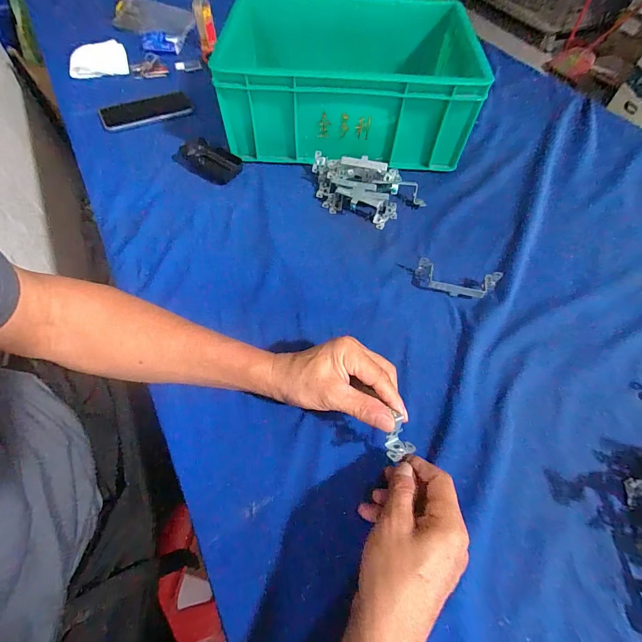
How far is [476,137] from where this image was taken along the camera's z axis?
2.052 ft

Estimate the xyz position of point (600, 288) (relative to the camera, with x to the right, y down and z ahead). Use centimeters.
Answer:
(38.1, -4.4, 46.9)

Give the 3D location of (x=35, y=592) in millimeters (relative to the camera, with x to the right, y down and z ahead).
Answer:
(-222, 211, 268)

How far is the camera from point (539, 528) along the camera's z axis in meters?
0.32

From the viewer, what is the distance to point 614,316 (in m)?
0.44

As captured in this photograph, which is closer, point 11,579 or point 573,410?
point 11,579

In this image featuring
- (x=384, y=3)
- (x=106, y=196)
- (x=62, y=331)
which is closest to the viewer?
(x=62, y=331)

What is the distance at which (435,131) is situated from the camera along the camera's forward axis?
1.802 feet

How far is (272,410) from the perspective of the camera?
37.5cm

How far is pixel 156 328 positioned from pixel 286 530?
0.23 m

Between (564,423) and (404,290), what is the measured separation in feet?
0.77

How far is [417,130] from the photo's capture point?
54.8 cm

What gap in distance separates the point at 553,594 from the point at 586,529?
65mm

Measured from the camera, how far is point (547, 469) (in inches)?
13.64

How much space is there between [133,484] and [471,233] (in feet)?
1.85

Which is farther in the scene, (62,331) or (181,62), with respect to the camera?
(181,62)

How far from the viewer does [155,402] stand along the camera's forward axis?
36.7cm

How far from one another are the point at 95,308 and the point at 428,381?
1.159 feet

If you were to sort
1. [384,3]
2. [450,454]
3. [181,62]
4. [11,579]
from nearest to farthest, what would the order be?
1. [11,579]
2. [450,454]
3. [384,3]
4. [181,62]

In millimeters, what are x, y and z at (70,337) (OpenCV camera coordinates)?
(-231, 16, 318)

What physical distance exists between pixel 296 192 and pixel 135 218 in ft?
0.81

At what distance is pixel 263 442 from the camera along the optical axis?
36.2cm

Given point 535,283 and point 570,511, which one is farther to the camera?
point 535,283
